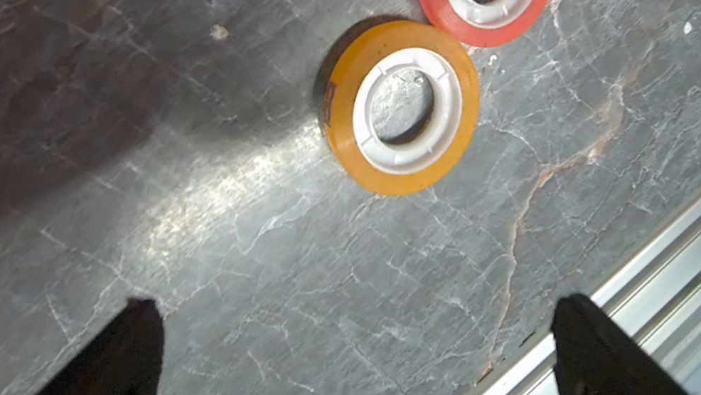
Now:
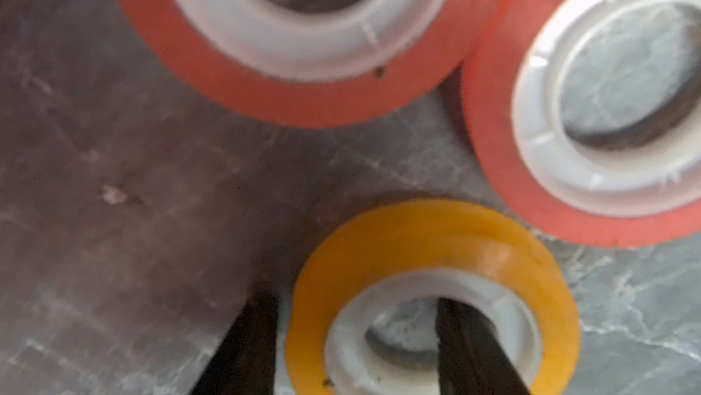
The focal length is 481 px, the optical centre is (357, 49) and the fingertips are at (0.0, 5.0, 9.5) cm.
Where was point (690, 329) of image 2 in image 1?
[518, 119]
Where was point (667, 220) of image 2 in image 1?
[505, 34]
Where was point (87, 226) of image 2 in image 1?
[197, 57]
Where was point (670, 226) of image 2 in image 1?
[506, 37]
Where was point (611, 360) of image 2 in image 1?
[485, 145]
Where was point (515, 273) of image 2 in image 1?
[452, 54]
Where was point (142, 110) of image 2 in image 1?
out of view
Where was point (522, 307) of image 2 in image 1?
[455, 79]
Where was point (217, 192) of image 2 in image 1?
[283, 31]
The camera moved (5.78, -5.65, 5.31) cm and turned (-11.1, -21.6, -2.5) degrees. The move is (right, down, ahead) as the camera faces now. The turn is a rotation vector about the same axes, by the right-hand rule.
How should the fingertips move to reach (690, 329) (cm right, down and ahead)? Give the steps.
Match in image 1: (518, 119)
Lens distortion: small
Without the rotation = (518, 119) rotated by (11.1, 21.6, 2.5) degrees = (756, 43)
Parallax in y = 43 - 329 = -286 px
Pixels from centre = 43 - 49 = -6 px
Depth = (focal length × move down - pixels from centre × move ahead) / parallax = (481 × (-5.65) - (-6) × 5.31) / (-286) = (-2717.65 - (-31.86)) / (-286) = -2685.79 / (-286) = 9.4 cm
Right of the camera ≈ 6.6 cm
Down from the camera ≈ 5.1 cm
From the fingertips = (right, down, depth) - fingertips = (6.6, 5.1, 9.4) - (0.0, 5.0, 9.5) = (6.6, 0.1, -0.1) cm
Would the fingertips close on that exact spot? no
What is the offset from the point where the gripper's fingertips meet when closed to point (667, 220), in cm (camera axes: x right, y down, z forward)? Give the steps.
Match in image 1: (505, 34)
Lens distortion: small
Without the rotation = (505, 34) rotated by (11.1, 21.6, 2.5) degrees = (754, -64)
Parallax in y = -64 - 220 = -284 px
Pixels from centre = -64 - 49 = -113 px
Depth = (focal length × move down - pixels from centre × move ahead) / parallax = (481 × (-5.65) - (-113) × 5.31) / (-284) = (-2717.65 - (-600.03)) / (-284) = -2117.62 / (-284) = 7.5 cm
Right of the camera ≈ 4.8 cm
Down from the camera ≈ 2.5 cm
From the fingertips = (right, down, depth) - fingertips = (4.8, 2.5, 7.5) - (0.0, 5.0, 9.5) = (4.8, -2.5, -2.0) cm
Would the fingertips close on that exact spot? no
